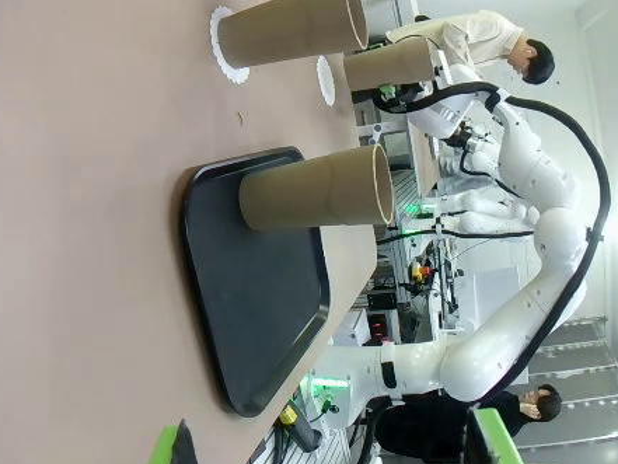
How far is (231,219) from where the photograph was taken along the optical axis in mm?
537

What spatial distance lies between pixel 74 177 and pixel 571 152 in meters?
5.453

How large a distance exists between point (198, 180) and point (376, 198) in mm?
173

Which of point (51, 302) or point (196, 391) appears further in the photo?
point (196, 391)

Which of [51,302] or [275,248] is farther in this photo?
[275,248]

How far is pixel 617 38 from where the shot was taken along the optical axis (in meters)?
3.792

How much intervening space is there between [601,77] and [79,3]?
17.270 ft

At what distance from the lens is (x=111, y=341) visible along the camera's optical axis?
13.76 inches

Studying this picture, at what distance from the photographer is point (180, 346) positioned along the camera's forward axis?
428 mm

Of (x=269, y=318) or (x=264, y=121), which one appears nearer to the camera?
(x=269, y=318)

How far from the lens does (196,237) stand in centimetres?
47.0

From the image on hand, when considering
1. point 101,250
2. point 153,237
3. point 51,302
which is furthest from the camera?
point 153,237

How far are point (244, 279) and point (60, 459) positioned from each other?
297 millimetres

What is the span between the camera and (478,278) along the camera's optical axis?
8.620ft

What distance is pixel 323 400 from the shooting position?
103.2 cm

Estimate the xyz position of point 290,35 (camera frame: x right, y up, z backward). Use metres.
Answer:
(-0.021, 0.211, -0.519)

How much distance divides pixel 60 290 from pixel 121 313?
63mm

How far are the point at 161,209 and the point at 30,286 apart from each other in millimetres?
160

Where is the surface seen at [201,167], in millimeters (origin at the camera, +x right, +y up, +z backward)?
(-102, 61, -471)

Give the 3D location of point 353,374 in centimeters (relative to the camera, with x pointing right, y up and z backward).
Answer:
(9.2, -29.8, -102.8)

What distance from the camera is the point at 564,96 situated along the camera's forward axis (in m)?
4.791

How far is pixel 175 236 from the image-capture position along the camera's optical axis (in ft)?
1.462

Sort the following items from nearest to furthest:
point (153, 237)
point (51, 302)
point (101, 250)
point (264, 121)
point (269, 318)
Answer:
point (51, 302) < point (101, 250) < point (153, 237) < point (269, 318) < point (264, 121)
